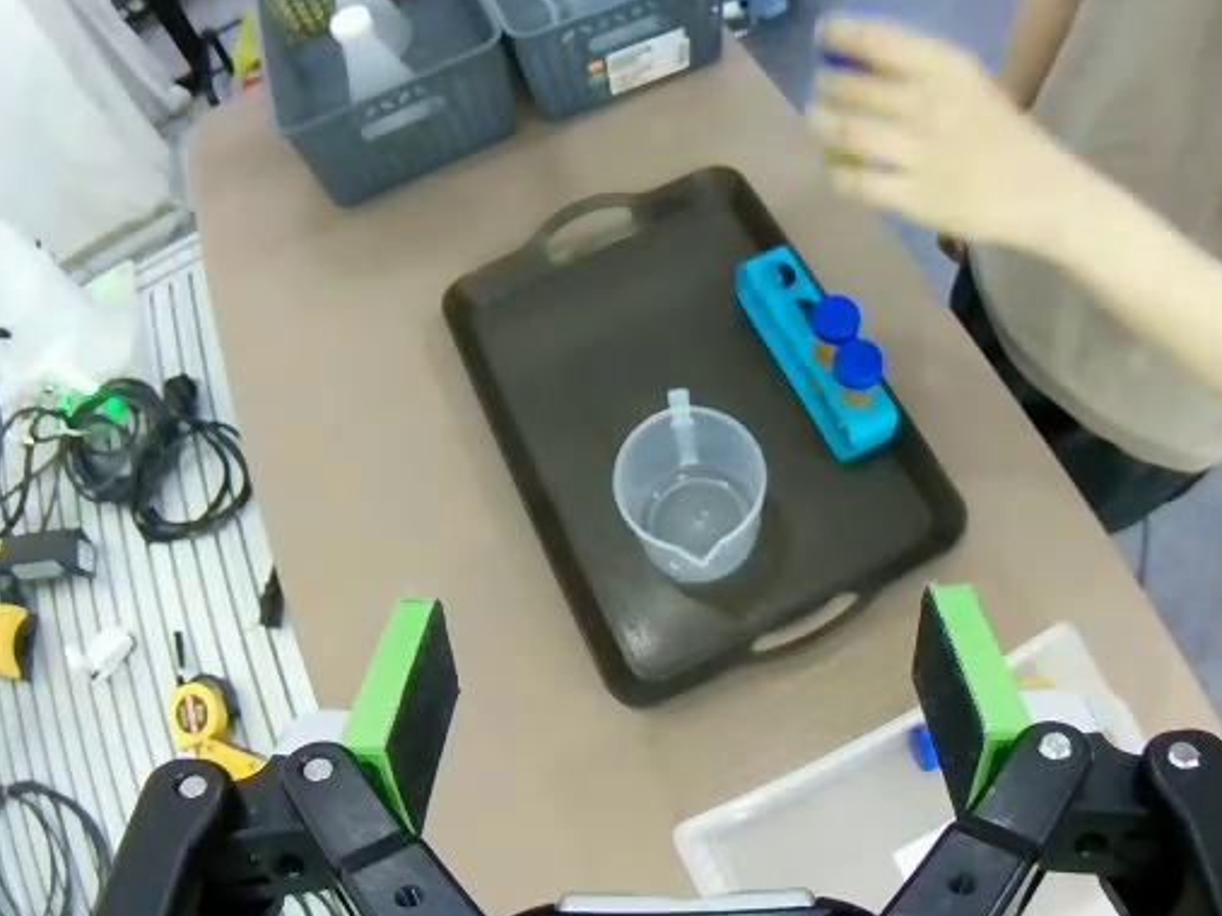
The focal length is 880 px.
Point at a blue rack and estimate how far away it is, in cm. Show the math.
Pixel: (796, 336)
Edge pixels: (756, 256), (875, 447)
Apparent size = sqrt((875 - 756)**2 + (447 - 256)**2) = 225 px
Actual size ~ 17.6 cm
Distance = focal length * actual size / apparent size = 880 * 17.6 / 225 = 68.8 cm
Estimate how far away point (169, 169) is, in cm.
203.3
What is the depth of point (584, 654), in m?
0.61
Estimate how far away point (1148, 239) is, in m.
0.39
